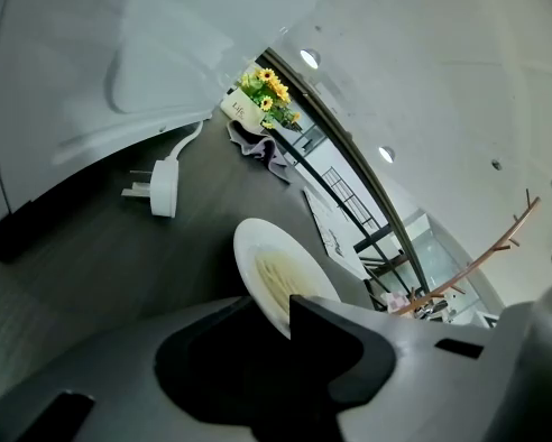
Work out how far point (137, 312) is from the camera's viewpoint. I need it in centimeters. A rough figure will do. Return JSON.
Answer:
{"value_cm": 7}
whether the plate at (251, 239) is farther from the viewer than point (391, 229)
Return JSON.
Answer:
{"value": false}
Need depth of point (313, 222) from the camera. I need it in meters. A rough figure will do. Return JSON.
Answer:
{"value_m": 0.39}
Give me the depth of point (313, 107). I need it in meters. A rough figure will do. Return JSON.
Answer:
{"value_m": 0.61}
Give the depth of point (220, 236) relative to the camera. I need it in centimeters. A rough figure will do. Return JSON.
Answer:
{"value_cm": 14}
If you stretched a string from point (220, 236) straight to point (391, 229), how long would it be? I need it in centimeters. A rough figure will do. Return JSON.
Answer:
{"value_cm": 119}
